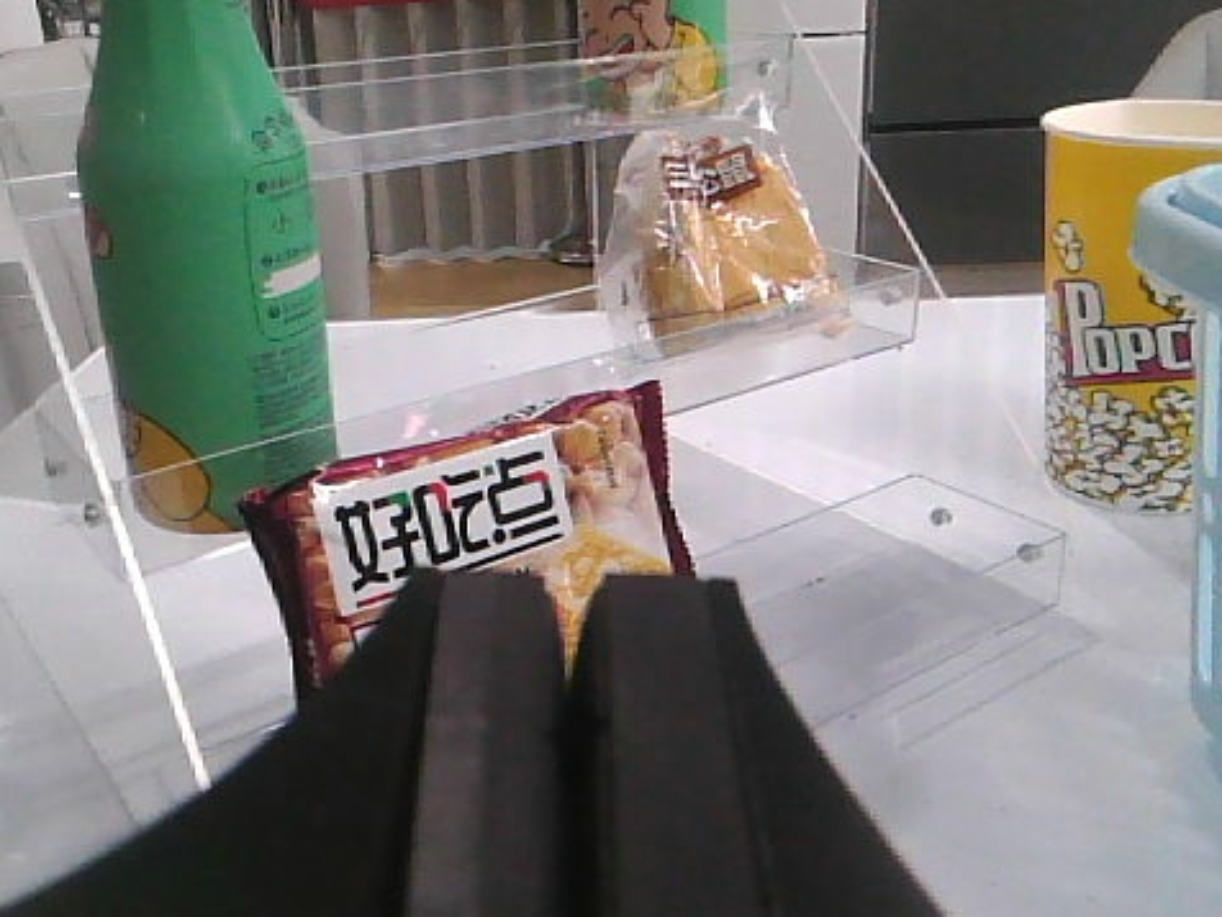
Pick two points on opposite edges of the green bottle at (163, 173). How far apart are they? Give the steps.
Actual span ≈ 6.5 cm
Edges: (77, 184), (309, 155)
Span in pixels = √((309 − 77)² + (184 − 155)²) = 234 px
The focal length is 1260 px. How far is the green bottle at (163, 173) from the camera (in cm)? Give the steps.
Distance = focal length × actual span / span in pixels = 1260 × 6.5 / 234 = 35.0 cm
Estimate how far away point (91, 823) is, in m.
0.415
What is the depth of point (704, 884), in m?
0.074
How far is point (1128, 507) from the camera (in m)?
0.598
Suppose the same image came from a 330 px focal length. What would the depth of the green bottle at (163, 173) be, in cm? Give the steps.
Distance = focal length × actual span / span in pixels = 330 × 6.5 / 234 = 9.2 cm
